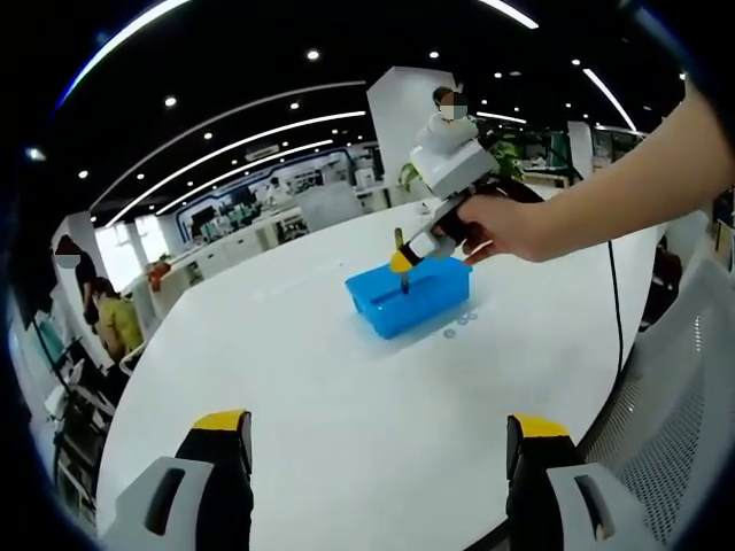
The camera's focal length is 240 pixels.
the blue container at (407, 302) z distance from camera - 31 centimeters
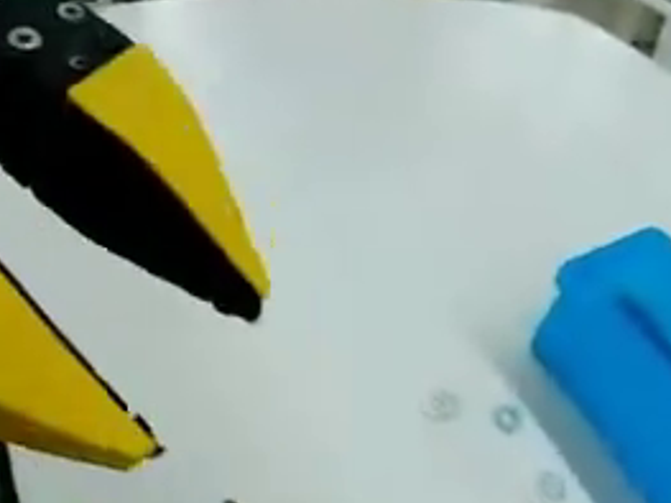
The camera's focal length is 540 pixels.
the washers at (503, 422) z distance from camera - 24 centimeters
